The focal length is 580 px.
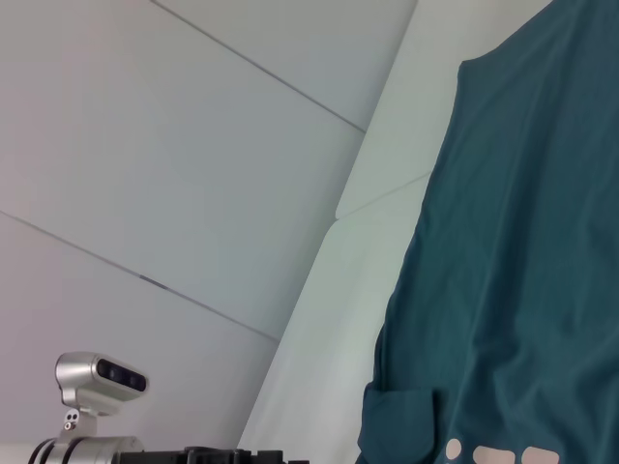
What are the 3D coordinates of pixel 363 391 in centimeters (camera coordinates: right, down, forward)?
(4.7, 15.5, 58.3)

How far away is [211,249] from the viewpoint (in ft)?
3.110

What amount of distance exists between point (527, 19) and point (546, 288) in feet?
1.235

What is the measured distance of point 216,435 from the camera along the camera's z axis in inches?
36.79

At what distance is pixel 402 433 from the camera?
17.82 inches

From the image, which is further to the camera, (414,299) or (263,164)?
(263,164)

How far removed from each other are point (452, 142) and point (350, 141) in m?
0.416

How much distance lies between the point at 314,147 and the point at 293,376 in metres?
0.415

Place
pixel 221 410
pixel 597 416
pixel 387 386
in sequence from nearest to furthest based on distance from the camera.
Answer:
pixel 597 416 < pixel 387 386 < pixel 221 410

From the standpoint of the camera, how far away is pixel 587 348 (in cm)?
33.5

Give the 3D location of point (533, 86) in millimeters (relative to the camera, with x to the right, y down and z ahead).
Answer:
(201, -137, 545)

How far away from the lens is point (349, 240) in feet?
2.785

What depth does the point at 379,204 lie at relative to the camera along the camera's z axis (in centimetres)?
80.1

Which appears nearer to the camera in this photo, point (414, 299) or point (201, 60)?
point (414, 299)

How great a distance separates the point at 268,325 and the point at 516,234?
0.591 metres

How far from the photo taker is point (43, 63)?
85.2 centimetres

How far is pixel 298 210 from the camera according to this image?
100.4 centimetres

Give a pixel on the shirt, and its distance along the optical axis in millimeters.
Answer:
(522, 243), 442 millimeters
